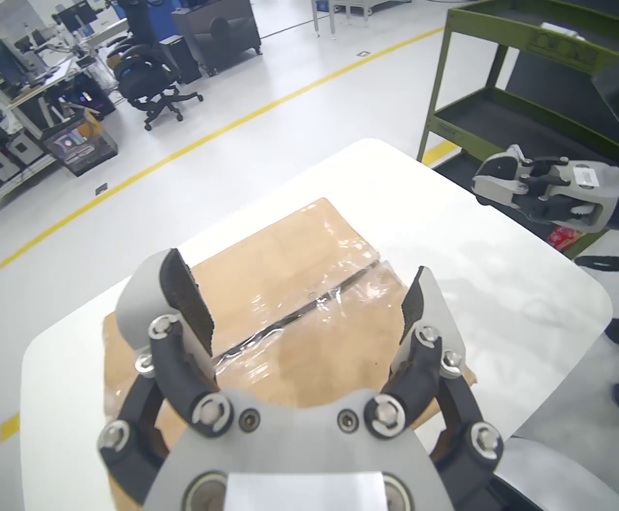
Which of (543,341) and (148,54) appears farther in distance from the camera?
(148,54)

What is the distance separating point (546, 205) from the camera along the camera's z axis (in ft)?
0.66

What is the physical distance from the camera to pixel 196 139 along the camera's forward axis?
6.882ft

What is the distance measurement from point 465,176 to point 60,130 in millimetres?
3213

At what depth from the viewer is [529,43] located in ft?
1.56

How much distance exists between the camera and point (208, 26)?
252.1 centimetres

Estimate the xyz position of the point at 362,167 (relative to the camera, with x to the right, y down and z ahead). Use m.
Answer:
(0.148, -0.219, 0.554)

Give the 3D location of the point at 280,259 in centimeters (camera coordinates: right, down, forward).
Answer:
(-2.4, 0.1, 26.1)

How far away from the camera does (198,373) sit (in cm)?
7.4

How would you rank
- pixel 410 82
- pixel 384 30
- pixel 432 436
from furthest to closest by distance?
1. pixel 384 30
2. pixel 410 82
3. pixel 432 436

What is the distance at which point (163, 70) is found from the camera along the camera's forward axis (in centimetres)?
225.7

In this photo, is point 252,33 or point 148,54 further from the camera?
point 252,33

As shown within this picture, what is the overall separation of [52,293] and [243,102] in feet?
7.53

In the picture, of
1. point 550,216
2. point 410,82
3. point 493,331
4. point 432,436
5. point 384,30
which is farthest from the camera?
point 384,30

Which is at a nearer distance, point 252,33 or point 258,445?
point 258,445

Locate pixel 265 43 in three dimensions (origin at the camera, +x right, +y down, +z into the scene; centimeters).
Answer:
(-53.5, -315.1, 322.5)

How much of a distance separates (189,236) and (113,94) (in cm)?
376.4

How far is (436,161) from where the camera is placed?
1.37 metres

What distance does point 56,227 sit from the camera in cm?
179.4

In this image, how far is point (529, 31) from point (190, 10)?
3.46 meters

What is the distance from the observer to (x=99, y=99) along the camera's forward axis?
112.66 inches

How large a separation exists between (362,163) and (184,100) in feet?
9.97

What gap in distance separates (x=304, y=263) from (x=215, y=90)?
325.3 centimetres
